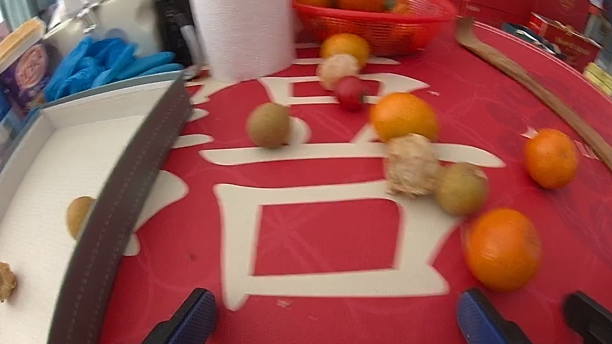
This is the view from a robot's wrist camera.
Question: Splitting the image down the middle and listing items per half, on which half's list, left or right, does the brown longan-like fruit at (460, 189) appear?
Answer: right

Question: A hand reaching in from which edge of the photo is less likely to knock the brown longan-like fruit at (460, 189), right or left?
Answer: left

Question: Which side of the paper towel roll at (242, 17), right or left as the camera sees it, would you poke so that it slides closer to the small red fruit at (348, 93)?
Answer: left

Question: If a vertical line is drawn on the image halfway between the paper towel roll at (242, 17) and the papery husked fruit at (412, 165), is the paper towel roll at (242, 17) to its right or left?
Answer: left

